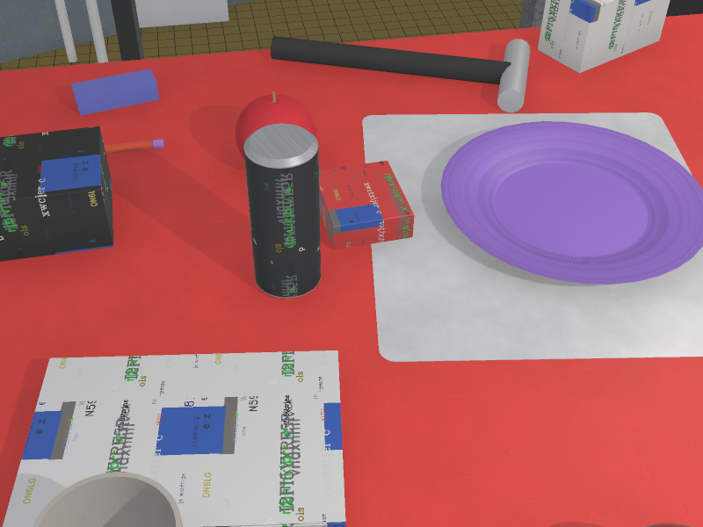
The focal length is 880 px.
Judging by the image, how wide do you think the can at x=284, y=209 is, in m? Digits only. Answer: 0.051
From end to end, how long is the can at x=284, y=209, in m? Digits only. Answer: 0.137
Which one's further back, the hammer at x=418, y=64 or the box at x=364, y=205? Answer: hammer
